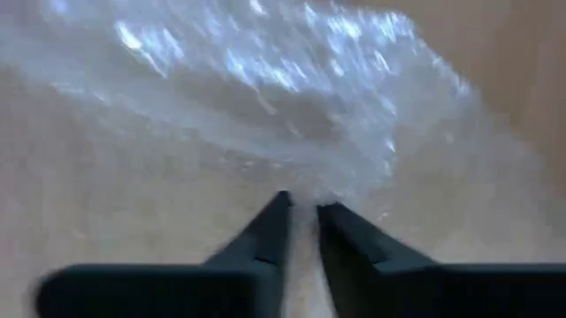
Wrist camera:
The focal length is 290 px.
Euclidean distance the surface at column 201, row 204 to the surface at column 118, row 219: 0.032 m.
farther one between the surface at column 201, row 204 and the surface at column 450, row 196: The surface at column 450, row 196.
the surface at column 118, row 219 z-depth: 0.108 m.
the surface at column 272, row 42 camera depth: 0.100 m.
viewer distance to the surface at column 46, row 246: 0.115 m.
